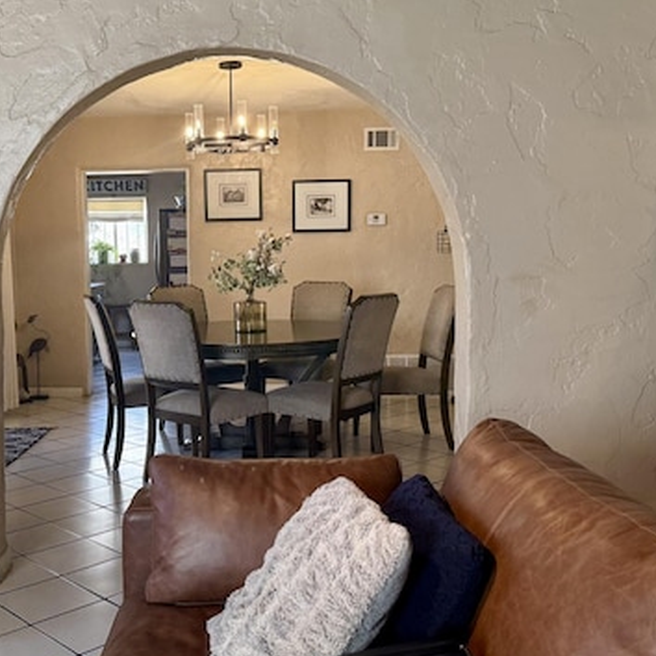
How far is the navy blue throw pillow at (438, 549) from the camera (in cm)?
134.7
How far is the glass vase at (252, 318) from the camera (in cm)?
439.8
